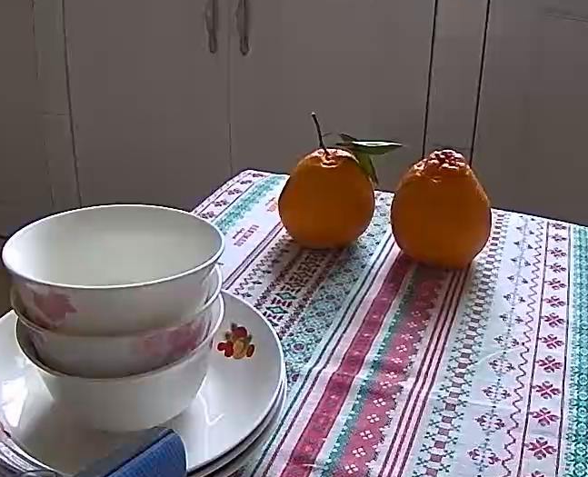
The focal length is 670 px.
front-most of the point at <581, 88>, the point at <76, 192>:
point at <581, 88>
the point at <28, 181> depth value (cm):
150.8
the point at <76, 192> → the point at <477, 22> length (cm):
92.8
the point at <406, 274> distance from lens (cm):
53.1
the point at <39, 248> distance from viewpoint (cm):
34.3
the point at <477, 22> range from camera (cm):
107.7
spatial distance the point at <39, 248> to the point at <581, 88> (cm):
98.9
the point at <488, 344> depth from viewpoint (cm):
44.9
